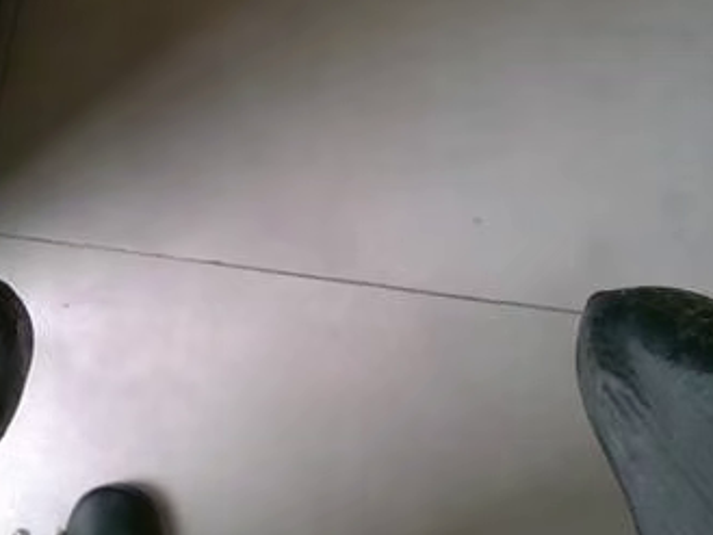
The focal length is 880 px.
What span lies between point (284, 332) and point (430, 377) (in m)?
0.112

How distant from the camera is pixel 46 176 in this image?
64.4 centimetres

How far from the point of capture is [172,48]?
2.270 feet

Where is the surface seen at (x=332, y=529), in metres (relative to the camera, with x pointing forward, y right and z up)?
(0.635, -0.019, -0.188)

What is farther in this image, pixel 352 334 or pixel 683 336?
pixel 352 334

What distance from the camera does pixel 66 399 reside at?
2.023 feet

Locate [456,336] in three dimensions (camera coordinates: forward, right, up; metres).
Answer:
(0.670, 0.071, -0.051)

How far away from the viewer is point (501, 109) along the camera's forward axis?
72.9cm

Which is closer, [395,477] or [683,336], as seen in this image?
[683,336]

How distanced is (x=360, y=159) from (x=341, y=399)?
18.6 cm

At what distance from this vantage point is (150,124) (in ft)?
2.192

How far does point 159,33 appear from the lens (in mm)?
693

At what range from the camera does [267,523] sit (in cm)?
62.7

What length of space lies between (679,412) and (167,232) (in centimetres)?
59.5

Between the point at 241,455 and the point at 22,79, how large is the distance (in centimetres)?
33.6

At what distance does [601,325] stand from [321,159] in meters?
0.594

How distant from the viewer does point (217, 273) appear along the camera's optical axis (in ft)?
2.137

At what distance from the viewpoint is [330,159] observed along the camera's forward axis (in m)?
0.686

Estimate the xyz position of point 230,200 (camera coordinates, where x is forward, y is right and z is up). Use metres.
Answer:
(0.665, -0.097, 0.051)

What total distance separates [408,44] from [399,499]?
367 mm
